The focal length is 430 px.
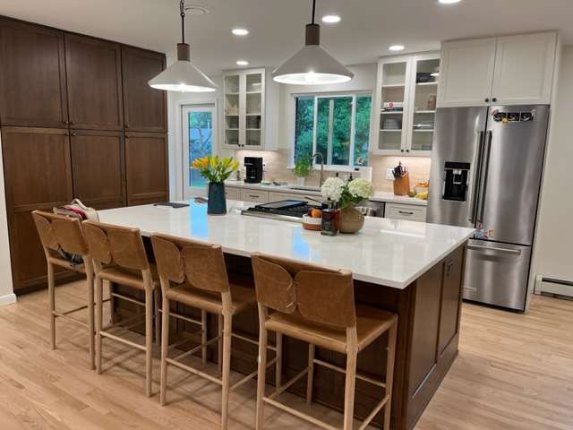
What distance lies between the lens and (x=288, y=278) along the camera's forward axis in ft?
5.82

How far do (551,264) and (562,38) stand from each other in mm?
2179

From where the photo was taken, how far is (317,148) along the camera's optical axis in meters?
5.91

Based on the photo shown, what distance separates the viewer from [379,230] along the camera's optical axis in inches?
109

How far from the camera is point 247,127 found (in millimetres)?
6016

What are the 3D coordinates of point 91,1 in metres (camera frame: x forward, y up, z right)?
(3.21, 1.59, -1.45)

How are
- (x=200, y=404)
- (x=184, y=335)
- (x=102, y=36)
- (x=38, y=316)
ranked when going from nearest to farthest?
1. (x=200, y=404)
2. (x=184, y=335)
3. (x=38, y=316)
4. (x=102, y=36)

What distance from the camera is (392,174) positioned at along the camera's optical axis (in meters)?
5.09

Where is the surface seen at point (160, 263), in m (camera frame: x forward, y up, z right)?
(2.26, -0.26, -0.66)

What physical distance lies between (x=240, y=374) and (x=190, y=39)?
3233 mm

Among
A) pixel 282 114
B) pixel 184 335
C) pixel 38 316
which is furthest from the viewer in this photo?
pixel 282 114

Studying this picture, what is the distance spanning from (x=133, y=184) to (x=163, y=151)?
54 centimetres

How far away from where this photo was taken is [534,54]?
12.0ft

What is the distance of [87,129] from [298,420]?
3465mm

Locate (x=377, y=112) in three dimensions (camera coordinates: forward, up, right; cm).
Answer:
(482, 115, 102)

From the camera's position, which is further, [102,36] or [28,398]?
[102,36]

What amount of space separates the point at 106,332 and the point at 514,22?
3.86 m

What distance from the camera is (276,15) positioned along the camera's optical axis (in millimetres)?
3441

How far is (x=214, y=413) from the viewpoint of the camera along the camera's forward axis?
7.70ft

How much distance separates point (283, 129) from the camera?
603 centimetres

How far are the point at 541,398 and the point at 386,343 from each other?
1.18m

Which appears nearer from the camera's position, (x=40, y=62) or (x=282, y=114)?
(x=40, y=62)

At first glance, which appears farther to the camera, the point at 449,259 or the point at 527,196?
the point at 527,196
